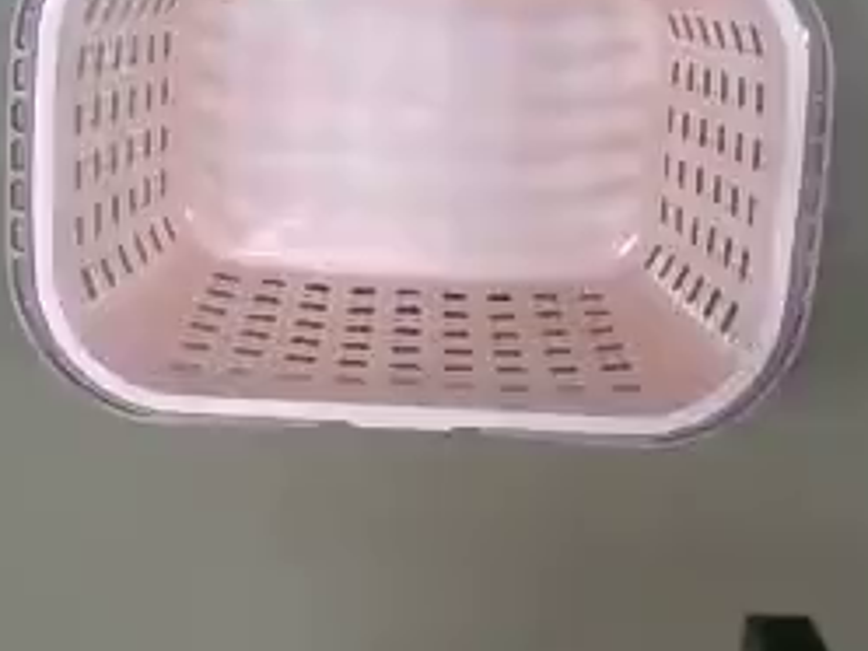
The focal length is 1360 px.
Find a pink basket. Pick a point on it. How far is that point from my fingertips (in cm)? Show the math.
Where the fingertips would meet: pixel (350, 635), depth ≈ 15.6 cm
Pink basket: pixel (435, 166), depth ≈ 67.1 cm
Forward = object depth - fingertip depth = 67.1 - 15.6 = 51.5 cm
Right of the fingertips ≈ 1.5 cm
Down from the fingertips ≈ -6.5 cm
Total distance = √(forward² + right² + down²) = √(51.5² + 1.5² + (-6.5)²) = 51.9 cm
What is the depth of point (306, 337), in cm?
59.3
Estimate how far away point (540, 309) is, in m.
0.64
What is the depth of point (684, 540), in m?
0.71
